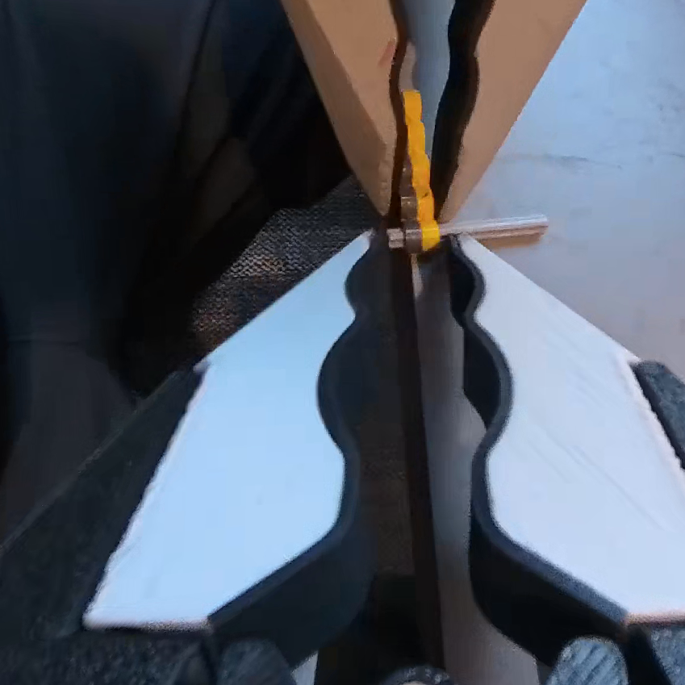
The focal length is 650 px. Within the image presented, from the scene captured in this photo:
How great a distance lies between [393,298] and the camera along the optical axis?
15.8 centimetres

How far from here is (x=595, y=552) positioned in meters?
0.068

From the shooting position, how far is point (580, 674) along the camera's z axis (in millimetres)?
57

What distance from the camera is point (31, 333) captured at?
295 mm

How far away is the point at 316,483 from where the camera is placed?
0.079m

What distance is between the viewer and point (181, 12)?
32.3 cm

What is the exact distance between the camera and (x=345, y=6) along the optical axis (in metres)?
0.113

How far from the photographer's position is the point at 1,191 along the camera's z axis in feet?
0.955
